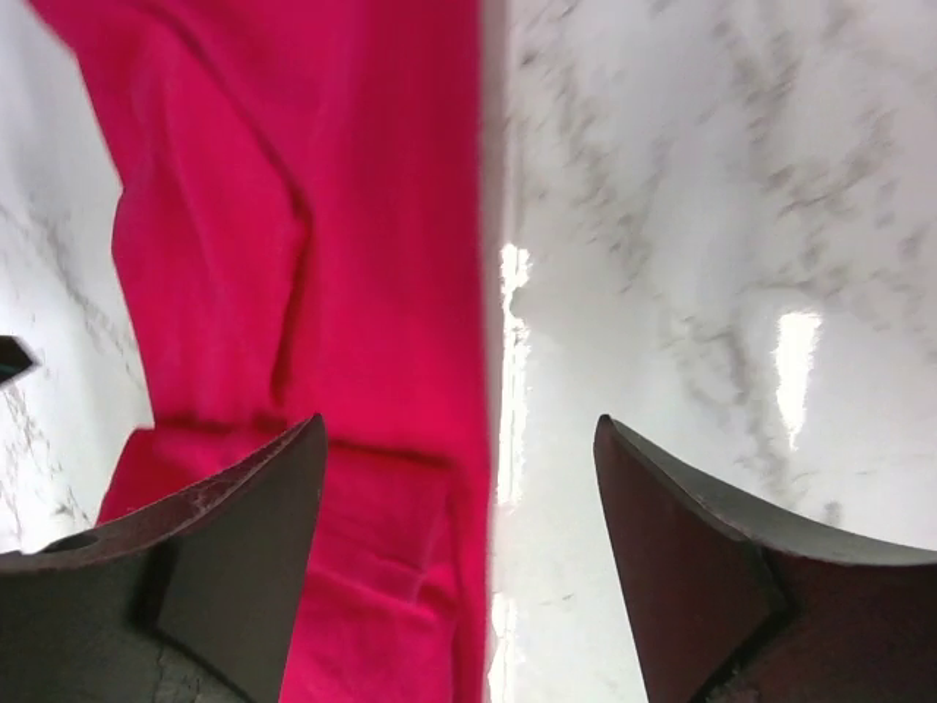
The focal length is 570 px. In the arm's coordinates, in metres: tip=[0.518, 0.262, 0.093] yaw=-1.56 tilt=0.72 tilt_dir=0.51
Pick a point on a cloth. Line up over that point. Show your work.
Cloth: at (290, 138)
Spot straight below the gripper: (535, 362)
Gap right in the image ≈ -0.083 m
Gap up in the image ≈ 0.081 m
Image right, in the arm's axes = (cos(yaw), sin(yaw)) = (cos(-1.56), sin(-1.56)) = (0.011, -1.000)
Image up, in the arm's axes = (-sin(yaw), cos(yaw)) = (1.000, 0.011)
Move = gap right · image right + gap up · image up = -0.083 · (0.011, -1.000) + 0.081 · (1.000, 0.011) = (0.080, 0.084) m
Target = tip + move = (0.518, 0.262) + (0.080, 0.084) = (0.598, 0.346) m
Length of the move = √(0.080² + 0.084²) = 0.116 m
Already lined up (within 0.02 m)? 0.116 ≥ 0.02, so no
